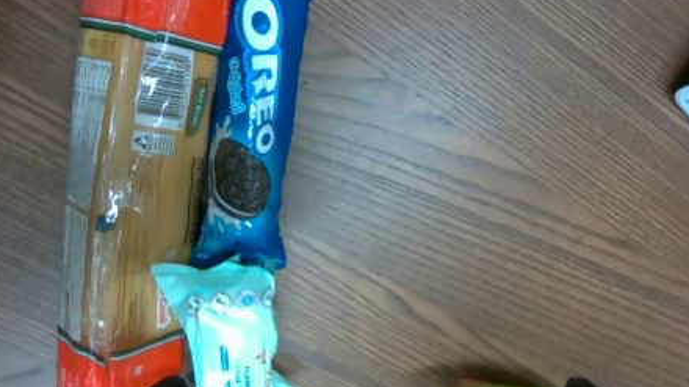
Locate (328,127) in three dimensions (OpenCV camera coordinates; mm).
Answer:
(-11, -43, 343)

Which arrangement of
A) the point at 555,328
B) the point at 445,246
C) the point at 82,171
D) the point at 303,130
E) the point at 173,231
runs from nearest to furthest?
the point at 82,171 < the point at 173,231 < the point at 303,130 < the point at 445,246 < the point at 555,328

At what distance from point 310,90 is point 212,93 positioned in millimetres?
65

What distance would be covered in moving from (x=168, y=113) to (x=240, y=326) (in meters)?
0.13

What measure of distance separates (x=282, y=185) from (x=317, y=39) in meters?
0.10

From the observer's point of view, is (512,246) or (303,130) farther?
(512,246)

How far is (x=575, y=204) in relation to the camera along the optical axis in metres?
0.38

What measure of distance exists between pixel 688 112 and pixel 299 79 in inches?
11.42

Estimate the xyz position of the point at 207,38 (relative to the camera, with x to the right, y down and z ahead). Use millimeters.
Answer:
(-75, -85, 289)

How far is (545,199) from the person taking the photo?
1.227 feet

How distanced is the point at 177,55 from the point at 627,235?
347mm

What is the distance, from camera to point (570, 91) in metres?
0.36

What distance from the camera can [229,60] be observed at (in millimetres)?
300

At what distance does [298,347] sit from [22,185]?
0.677 ft

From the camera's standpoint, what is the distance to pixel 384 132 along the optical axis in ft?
1.15

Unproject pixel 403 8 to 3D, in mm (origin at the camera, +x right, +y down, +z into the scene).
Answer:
(39, -120, 338)

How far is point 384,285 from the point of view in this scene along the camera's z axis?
367 millimetres

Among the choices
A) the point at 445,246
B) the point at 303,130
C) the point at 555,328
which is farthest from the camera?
the point at 555,328

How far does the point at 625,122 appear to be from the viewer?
0.37m

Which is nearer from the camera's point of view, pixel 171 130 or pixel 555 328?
pixel 171 130

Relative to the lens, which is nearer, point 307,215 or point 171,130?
point 171,130

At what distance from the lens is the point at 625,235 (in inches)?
15.30

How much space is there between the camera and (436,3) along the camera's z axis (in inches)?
13.40
